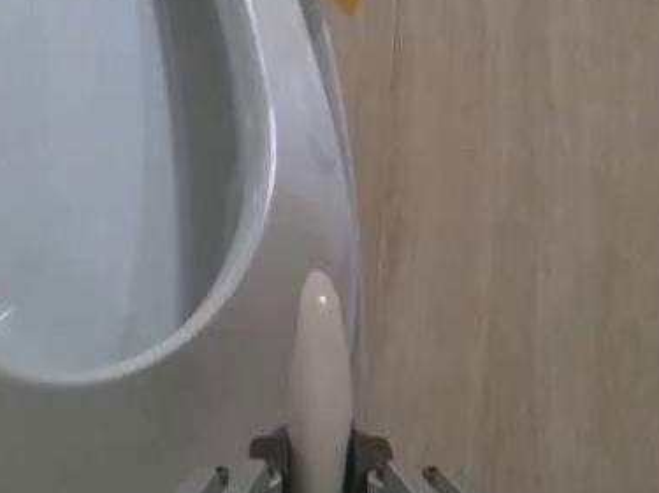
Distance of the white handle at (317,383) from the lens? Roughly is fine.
18cm

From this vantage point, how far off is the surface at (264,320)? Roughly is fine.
25cm

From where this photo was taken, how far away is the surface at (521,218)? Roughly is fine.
62cm

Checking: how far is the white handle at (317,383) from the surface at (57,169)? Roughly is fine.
16cm

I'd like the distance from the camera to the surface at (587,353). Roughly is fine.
56cm

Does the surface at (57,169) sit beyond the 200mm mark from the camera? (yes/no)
yes

